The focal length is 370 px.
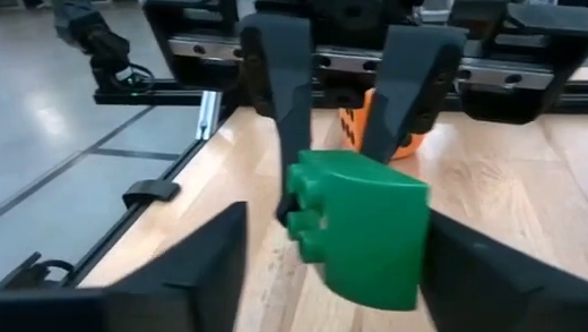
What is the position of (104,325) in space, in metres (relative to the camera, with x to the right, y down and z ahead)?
(-0.020, 0.017, 0.038)

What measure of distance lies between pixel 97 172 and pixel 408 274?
2372 millimetres

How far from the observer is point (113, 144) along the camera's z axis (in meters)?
2.443

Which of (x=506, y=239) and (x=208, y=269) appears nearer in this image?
(x=208, y=269)

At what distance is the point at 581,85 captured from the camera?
0.501 meters

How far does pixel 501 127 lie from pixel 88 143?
2.624 meters

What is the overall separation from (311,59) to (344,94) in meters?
0.049

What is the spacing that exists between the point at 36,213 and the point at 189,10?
2135mm

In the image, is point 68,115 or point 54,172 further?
point 68,115

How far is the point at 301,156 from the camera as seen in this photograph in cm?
12.0

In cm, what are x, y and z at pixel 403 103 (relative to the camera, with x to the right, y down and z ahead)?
(4.0, -2.3, 13.3)

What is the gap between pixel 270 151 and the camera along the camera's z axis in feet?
1.520

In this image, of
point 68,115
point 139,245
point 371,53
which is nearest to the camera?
point 371,53

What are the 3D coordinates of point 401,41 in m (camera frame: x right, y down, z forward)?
(0.040, -0.046, 0.133)

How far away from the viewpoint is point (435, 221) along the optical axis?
0.089m

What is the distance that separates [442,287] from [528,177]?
351mm

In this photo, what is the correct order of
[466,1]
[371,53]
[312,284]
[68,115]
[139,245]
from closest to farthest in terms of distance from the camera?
[371,53] < [312,284] < [139,245] < [466,1] < [68,115]

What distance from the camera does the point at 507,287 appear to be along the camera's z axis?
2.47 inches

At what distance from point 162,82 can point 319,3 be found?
56.7cm

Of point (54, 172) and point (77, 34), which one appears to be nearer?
point (77, 34)

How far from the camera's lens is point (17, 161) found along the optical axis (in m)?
2.349

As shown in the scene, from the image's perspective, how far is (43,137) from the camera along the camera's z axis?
2614 millimetres

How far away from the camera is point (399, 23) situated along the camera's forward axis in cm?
15.6
